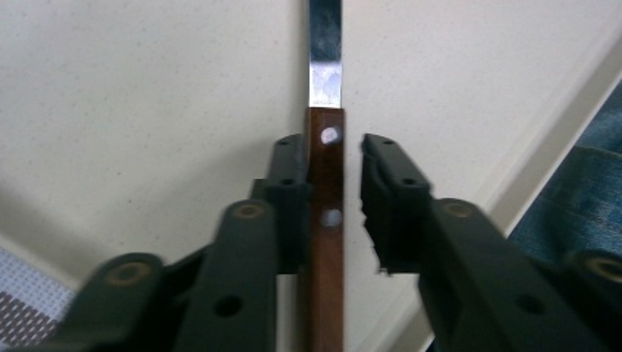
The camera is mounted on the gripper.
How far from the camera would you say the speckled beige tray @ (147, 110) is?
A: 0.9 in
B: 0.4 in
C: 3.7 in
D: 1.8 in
C
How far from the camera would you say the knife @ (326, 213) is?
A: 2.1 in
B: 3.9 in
B
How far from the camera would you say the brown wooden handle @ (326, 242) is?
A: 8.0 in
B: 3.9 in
B
